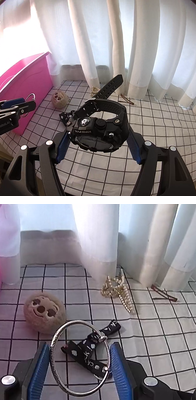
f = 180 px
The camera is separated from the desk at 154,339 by 322 mm.
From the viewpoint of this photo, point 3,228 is 268 mm away.
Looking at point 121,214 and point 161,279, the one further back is point 161,279.
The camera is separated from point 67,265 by 419 mm.
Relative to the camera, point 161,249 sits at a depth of 325 mm.
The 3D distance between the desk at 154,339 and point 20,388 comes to 289 mm.
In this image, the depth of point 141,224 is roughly 325 mm.
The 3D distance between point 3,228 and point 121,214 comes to 234 mm.
